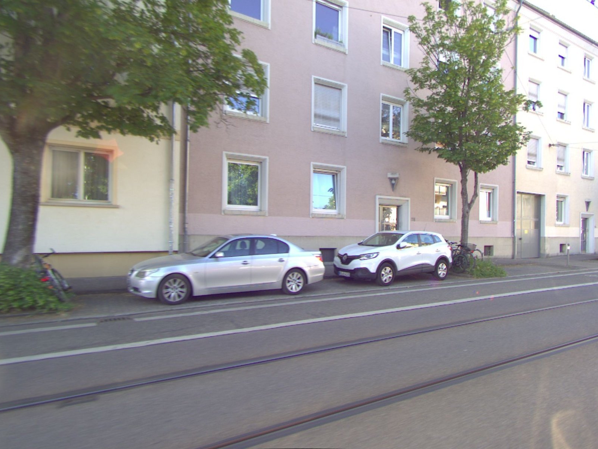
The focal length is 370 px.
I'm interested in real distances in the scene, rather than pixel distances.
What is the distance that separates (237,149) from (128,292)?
19.0ft

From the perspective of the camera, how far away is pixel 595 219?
25.7 meters

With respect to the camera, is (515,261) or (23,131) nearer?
(23,131)

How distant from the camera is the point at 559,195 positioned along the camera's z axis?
23.4 metres

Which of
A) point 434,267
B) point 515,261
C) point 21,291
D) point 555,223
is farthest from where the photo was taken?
point 555,223

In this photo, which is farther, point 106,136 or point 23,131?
point 106,136

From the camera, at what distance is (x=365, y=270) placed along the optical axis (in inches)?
414

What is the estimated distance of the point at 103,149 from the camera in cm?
1062

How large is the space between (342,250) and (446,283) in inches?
122

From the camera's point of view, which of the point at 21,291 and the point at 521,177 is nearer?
the point at 21,291

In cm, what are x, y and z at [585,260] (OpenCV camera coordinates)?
(1416, 174, 1799)

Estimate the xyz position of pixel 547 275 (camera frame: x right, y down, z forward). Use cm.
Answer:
(828, 164, 1211)

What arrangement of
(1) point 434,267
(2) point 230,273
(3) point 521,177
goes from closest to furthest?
(2) point 230,273 → (1) point 434,267 → (3) point 521,177

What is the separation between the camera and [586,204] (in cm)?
2508

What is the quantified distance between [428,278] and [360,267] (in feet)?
8.46

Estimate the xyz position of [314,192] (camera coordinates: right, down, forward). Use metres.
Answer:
(0.62, -1.20, 14.55)

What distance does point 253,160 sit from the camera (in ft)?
42.6

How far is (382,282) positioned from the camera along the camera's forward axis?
34.8 feet

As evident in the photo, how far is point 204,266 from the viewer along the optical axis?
8127 mm

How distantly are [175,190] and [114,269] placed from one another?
2.77 meters

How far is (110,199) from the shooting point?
33.9 feet

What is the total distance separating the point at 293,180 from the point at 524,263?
11264mm

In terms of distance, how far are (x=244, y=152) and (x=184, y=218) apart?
298 centimetres
